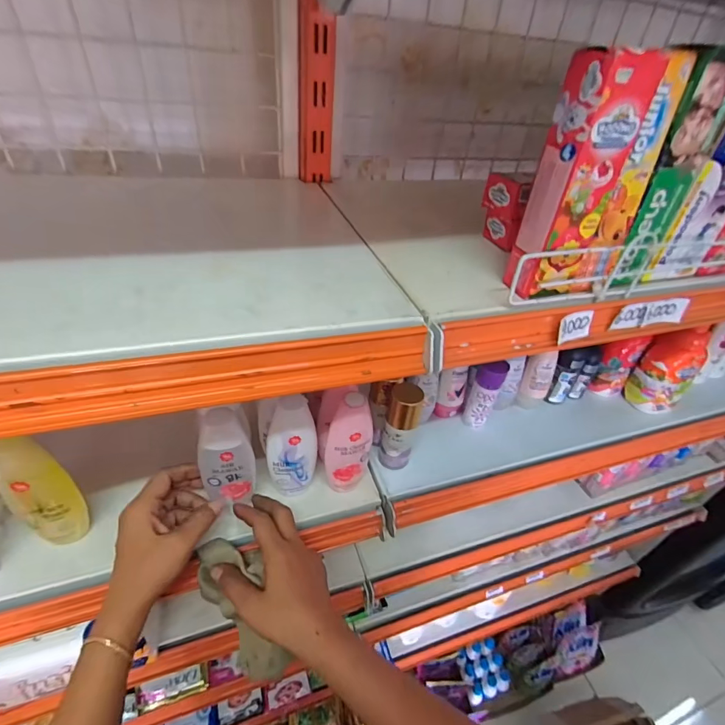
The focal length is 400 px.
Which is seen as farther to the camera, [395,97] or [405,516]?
[395,97]

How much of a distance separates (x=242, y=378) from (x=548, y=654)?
5.267ft

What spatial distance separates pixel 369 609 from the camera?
733 mm

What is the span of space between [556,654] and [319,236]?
1.528 metres

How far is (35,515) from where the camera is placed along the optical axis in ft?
1.137

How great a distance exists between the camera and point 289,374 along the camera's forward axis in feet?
0.874

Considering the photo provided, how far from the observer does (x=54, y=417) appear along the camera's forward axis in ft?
0.744

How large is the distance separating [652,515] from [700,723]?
127.1 centimetres

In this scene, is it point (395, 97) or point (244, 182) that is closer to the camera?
point (244, 182)

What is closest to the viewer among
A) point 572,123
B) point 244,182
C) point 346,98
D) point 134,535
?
point 572,123

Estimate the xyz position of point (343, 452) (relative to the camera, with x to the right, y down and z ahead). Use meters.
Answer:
(-0.019, 0.090, 0.405)

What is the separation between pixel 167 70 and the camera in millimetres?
542

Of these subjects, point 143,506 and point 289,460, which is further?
point 289,460

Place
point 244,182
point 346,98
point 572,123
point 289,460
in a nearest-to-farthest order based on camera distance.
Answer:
point 572,123, point 289,460, point 244,182, point 346,98

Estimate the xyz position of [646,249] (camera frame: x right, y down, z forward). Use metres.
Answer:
(0.236, -0.093, 0.334)

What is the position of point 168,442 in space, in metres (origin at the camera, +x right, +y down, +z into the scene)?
(-0.248, 0.102, 0.515)

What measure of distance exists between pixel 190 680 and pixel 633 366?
2.745ft

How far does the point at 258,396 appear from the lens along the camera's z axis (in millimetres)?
265

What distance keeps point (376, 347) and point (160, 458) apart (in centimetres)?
37.4

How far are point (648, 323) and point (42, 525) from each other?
570mm

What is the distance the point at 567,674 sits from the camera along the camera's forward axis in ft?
4.314

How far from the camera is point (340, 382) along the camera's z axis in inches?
11.11

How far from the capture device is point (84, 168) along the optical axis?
1.902ft
